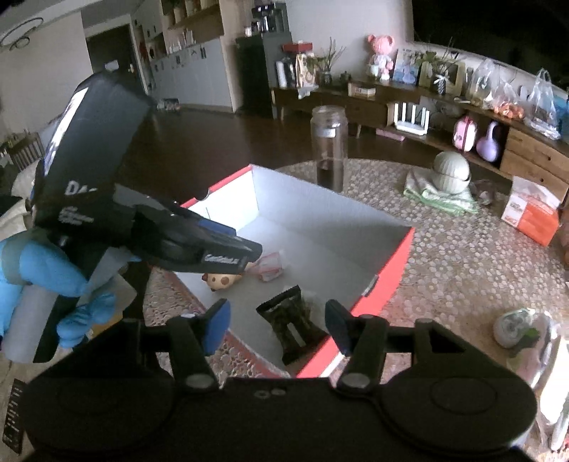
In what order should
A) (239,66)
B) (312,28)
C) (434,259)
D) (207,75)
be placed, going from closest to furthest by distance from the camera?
(434,259), (312,28), (239,66), (207,75)

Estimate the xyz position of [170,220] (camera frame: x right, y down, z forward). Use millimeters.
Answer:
(-58, -12, 136)

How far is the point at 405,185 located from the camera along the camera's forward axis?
0.517 metres

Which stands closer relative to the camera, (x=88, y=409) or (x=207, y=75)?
(x=88, y=409)

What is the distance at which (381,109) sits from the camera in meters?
1.624

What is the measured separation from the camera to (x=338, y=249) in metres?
0.390

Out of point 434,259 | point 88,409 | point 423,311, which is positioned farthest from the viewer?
point 434,259

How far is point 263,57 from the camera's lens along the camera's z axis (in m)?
2.027

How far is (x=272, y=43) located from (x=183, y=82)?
193.6 centimetres

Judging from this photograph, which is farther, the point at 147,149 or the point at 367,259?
the point at 147,149

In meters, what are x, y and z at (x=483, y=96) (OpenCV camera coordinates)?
(1.206, -0.864, 1.032)

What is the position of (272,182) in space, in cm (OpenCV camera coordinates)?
(-0.9, -9.6, 41.6)

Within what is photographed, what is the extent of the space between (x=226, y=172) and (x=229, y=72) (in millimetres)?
1601

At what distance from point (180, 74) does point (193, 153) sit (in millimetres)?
2102

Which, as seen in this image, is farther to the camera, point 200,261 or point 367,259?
point 367,259

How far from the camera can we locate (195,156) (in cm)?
212.1

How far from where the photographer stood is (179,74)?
3167 mm

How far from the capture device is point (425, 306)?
1.040 ft

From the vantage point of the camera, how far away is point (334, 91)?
1864 millimetres

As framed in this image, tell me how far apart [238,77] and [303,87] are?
103.6 centimetres

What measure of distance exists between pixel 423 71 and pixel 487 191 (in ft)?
5.137

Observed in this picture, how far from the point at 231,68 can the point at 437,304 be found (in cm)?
308.4

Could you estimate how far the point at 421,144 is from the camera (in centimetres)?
174.1
